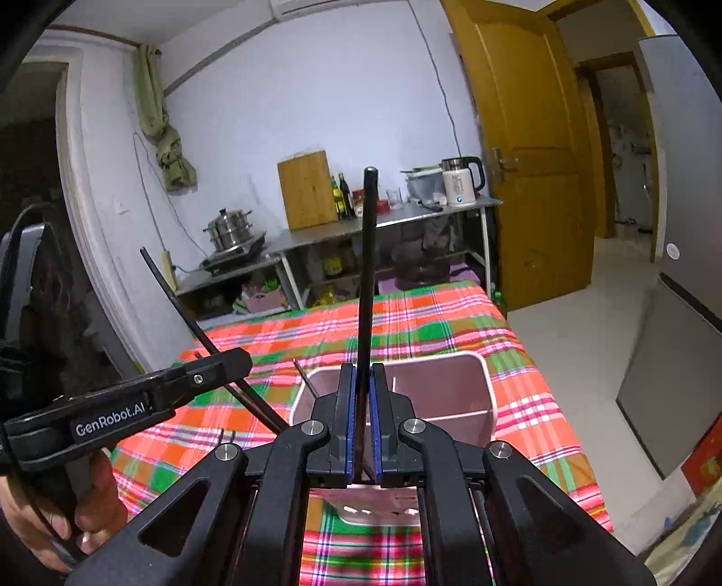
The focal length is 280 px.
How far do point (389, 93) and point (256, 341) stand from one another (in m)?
1.551

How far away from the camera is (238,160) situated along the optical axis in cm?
145.8

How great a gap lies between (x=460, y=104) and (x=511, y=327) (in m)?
1.396

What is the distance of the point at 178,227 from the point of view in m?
1.445

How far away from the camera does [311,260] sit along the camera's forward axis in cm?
159.7

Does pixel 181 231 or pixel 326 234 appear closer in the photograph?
pixel 326 234

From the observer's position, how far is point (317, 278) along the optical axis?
1.650m

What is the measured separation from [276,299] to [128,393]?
135.4 centimetres

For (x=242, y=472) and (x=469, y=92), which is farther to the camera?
(x=469, y=92)

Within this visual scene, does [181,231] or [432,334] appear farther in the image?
[181,231]

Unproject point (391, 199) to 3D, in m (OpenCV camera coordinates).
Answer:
(0.186, -0.580, 1.488)

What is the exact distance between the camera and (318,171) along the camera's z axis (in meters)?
1.466

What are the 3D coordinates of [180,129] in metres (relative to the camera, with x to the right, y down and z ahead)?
(-1.185, -1.156, 1.301)

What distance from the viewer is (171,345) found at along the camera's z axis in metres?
1.306

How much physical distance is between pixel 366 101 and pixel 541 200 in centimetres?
115.4

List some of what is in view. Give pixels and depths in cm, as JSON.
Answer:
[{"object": "divided bin", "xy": [489, 387], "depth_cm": 17.1}]

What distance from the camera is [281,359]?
49.2 centimetres

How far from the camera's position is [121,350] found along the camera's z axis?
55.79 inches
